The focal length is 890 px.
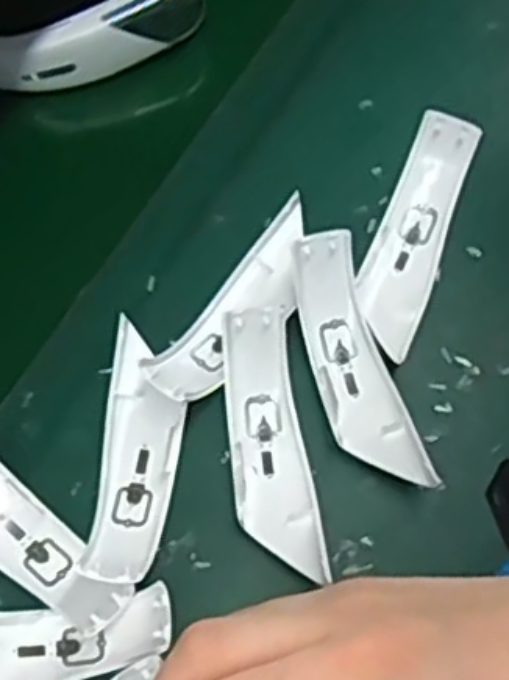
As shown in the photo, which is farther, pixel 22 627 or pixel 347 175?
pixel 347 175

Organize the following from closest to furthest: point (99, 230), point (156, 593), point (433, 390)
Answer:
1. point (156, 593)
2. point (433, 390)
3. point (99, 230)

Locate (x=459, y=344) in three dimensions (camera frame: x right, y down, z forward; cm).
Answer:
(14.6, 0.5, 63.9)

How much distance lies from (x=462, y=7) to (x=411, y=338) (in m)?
0.33

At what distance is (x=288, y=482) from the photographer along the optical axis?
585 mm

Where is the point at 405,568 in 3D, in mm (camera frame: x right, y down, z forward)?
(100, 150, 574)

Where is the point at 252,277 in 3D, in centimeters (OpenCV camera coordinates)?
(-0.2, -4.3, 65.1)

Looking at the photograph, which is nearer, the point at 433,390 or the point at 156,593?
the point at 156,593

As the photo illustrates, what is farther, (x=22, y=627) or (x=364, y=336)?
(x=364, y=336)

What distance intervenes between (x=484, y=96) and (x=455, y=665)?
638 millimetres

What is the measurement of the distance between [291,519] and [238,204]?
0.25 meters

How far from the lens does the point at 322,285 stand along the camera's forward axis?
629 millimetres

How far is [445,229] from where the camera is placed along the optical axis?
676 millimetres

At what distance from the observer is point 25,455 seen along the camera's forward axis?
0.60m

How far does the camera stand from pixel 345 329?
63.4cm

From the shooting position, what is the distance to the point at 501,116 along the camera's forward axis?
750 millimetres

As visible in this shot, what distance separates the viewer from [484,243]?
677 mm

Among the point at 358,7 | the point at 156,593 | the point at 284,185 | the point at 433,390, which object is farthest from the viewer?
the point at 358,7

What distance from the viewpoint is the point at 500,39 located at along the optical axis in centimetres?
77.6

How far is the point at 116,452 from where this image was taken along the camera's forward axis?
1.939 feet

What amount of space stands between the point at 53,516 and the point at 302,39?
42.6 centimetres

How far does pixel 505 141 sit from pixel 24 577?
0.49 meters

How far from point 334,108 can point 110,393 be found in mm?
293
